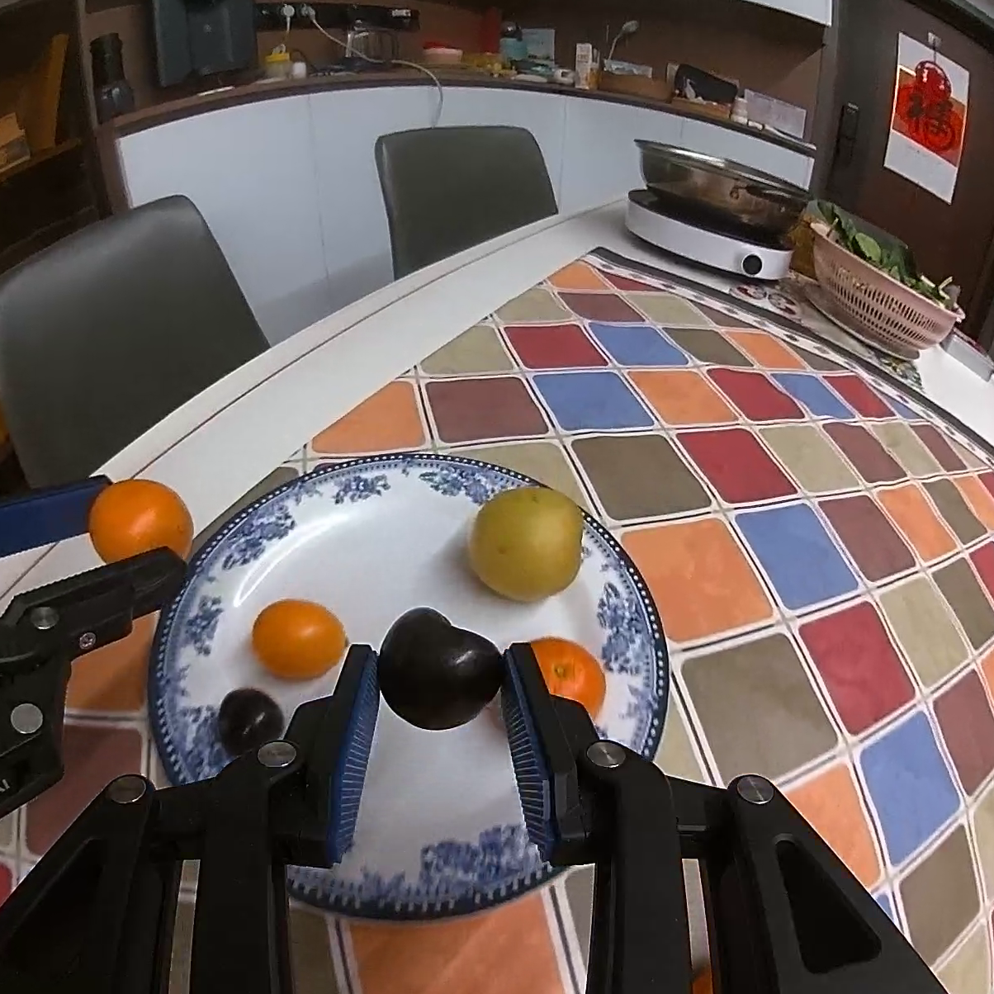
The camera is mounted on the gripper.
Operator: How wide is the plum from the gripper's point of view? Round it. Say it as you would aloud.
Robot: three centimetres
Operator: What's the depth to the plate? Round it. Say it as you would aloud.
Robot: twenty-four centimetres
